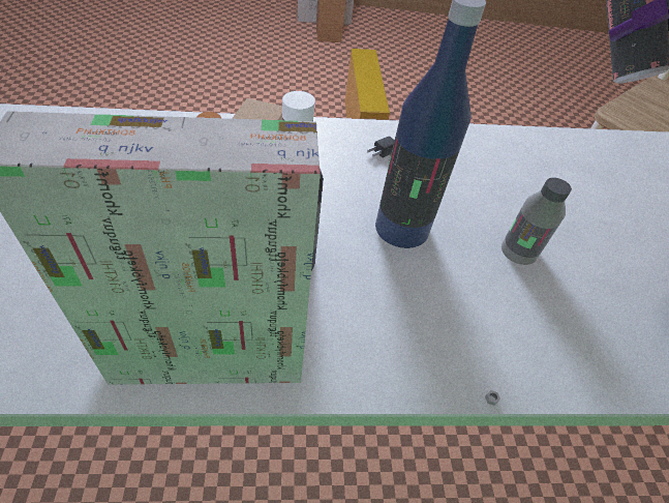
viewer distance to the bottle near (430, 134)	50.9 cm
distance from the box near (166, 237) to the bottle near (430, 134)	31.0 cm
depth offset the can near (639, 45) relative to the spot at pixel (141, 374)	18.2 cm
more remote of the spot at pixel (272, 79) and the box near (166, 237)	the spot at pixel (272, 79)
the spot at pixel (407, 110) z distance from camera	51.6 cm
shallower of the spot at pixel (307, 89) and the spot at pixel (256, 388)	the spot at pixel (256, 388)
